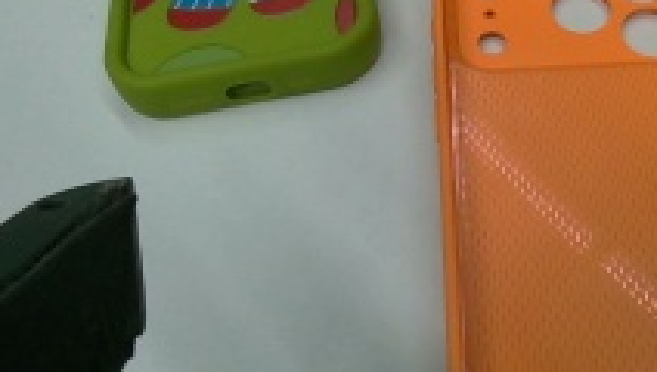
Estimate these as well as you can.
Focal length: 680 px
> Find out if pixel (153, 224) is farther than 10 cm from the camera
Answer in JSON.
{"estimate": true}
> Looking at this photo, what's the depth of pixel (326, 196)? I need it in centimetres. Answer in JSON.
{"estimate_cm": 16.8}
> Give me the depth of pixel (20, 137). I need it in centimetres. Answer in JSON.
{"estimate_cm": 19.6}
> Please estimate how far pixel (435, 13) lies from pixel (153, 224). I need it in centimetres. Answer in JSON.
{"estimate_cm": 9.0}
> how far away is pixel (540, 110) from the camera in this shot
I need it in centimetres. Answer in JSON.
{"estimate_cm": 16.6}
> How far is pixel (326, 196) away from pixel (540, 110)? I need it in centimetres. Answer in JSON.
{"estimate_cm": 5.8}
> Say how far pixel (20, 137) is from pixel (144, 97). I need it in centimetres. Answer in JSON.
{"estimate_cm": 4.0}
